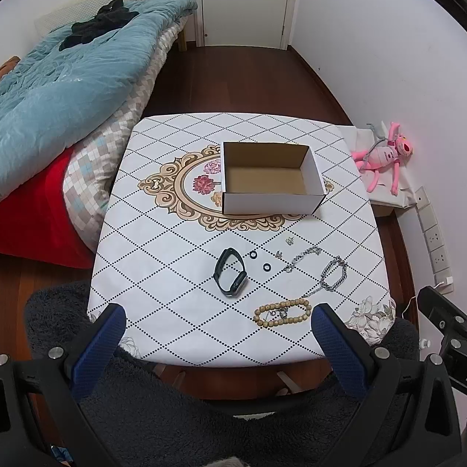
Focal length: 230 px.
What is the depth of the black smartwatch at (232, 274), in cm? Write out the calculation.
Real span ≈ 5.2 cm
Endpoints: (217, 263), (244, 282)
Span in pixels = √((244 − 217)² + (282 − 263)²) = 33 px
Distance = focal length × real span / span in pixels = 230 × 5.2 / 33 = 36.2 cm
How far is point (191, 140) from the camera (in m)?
0.474
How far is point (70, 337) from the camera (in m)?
0.253
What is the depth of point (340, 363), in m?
0.073
